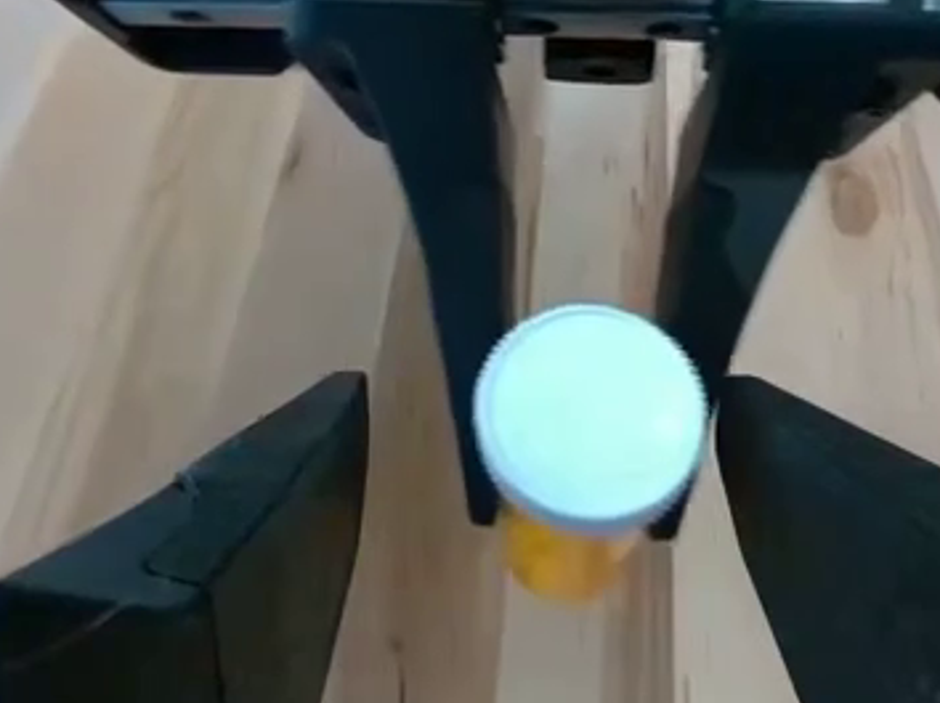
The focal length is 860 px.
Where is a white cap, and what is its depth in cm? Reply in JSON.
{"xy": [590, 393], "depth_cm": 9.0}
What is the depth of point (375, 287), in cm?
26.6
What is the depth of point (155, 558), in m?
0.06
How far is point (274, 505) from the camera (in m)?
0.07
